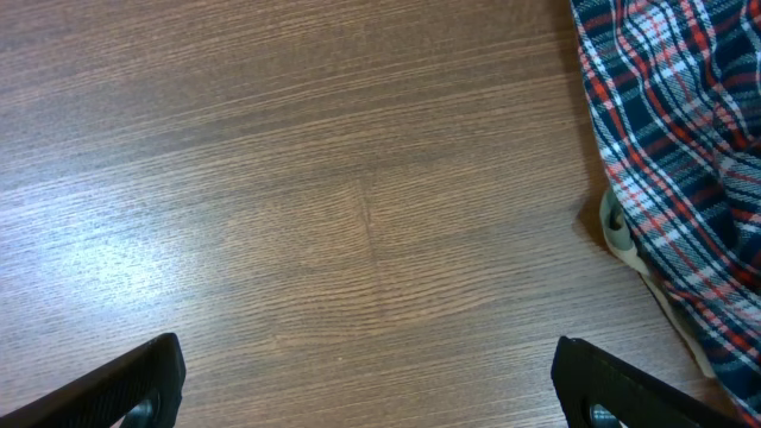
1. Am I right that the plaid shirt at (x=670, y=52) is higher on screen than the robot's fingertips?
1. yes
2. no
1
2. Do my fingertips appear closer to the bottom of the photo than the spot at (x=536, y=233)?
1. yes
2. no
1
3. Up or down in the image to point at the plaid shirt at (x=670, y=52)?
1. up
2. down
1
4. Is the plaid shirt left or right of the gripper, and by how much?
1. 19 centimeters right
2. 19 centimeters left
1
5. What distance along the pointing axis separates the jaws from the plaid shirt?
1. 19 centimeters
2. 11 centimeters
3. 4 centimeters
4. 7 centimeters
1
